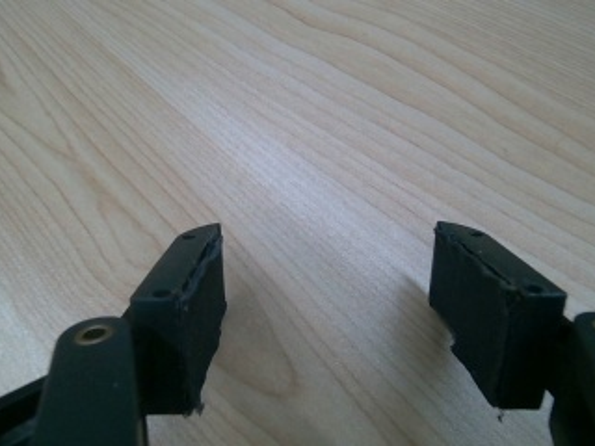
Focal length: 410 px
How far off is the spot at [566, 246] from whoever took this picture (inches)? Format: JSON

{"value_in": 4.7}

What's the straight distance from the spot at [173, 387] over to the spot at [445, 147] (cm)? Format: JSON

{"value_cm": 11.3}

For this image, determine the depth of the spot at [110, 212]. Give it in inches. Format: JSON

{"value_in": 4.8}

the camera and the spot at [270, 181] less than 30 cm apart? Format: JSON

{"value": true}

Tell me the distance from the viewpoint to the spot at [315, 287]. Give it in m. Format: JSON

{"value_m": 0.111}

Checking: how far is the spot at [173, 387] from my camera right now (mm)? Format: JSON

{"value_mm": 67}

